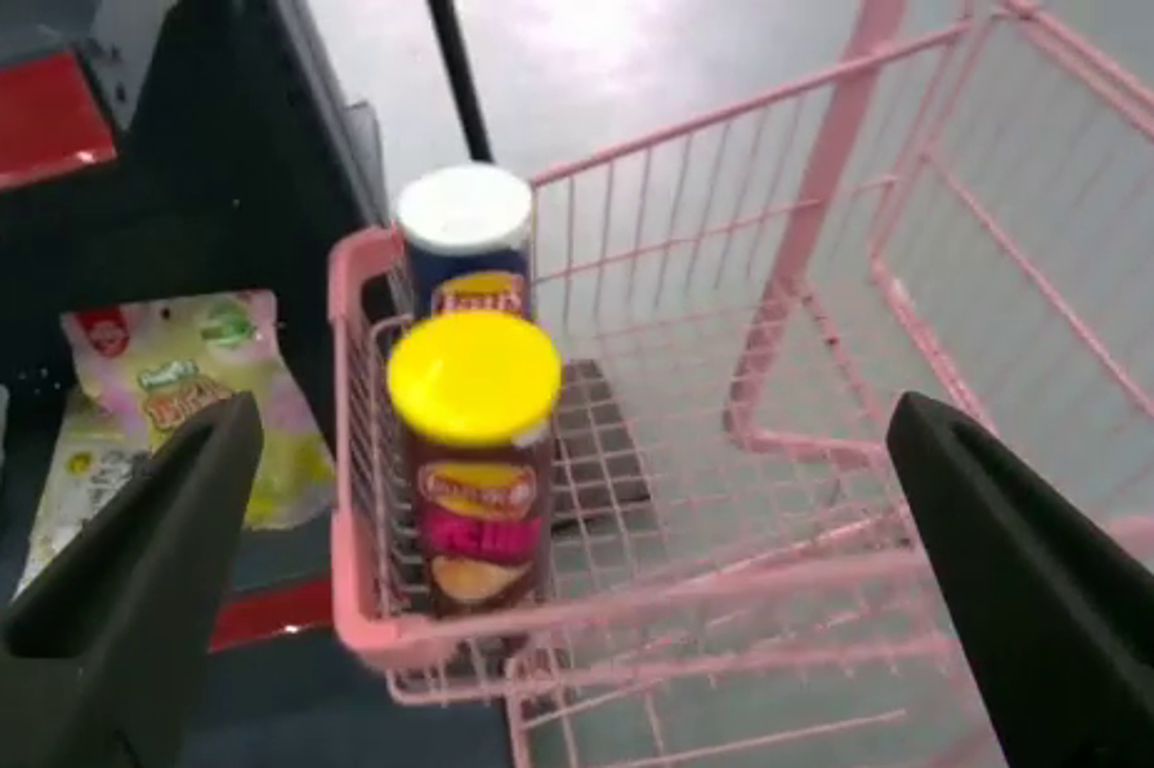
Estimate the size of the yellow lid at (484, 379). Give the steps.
Physical span ≈ 6.7 cm
Endpoints: (387, 379), (559, 379)
Span in the image = 559 − 387 = 172 px
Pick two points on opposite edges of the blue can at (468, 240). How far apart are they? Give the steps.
Physical span ≈ 6.1 cm
Endpoints: (405, 240), (529, 240)
Span in the image = 529 − 405 = 124 px
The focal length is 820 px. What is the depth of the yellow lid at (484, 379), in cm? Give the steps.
Distance from the camera = focal length × physical span ÷ span in the image = 820 × 6.7 ÷ 172 = 31.9 cm
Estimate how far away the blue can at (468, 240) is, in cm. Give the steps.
Distance from the camera = focal length × physical span ÷ span in the image = 820 × 6.1 ÷ 124 = 40.3 cm
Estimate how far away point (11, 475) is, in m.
0.780
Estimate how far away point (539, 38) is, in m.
2.047
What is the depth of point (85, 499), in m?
0.706
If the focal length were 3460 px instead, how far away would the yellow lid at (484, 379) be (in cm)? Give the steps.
Distance from the camera = focal length × physical span ÷ span in the image = 3460 × 6.7 ÷ 172 = 134.8 cm
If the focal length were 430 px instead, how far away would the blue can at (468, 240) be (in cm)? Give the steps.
Distance from the camera = focal length × physical span ÷ span in the image = 430 × 6.1 ÷ 124 = 21.2 cm
